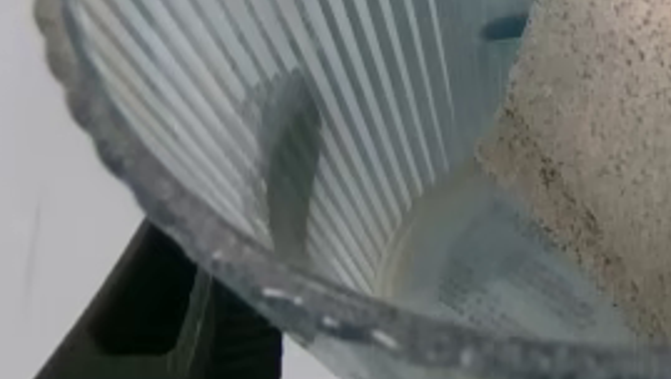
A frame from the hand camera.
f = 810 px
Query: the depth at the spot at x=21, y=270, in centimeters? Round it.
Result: 51 cm.
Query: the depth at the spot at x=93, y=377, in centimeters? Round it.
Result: 8 cm.
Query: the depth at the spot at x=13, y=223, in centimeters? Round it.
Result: 50 cm.
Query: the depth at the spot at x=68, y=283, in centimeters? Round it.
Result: 52 cm.
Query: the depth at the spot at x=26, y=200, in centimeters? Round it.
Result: 50 cm.
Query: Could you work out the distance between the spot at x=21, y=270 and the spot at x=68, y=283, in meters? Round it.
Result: 0.03 m.
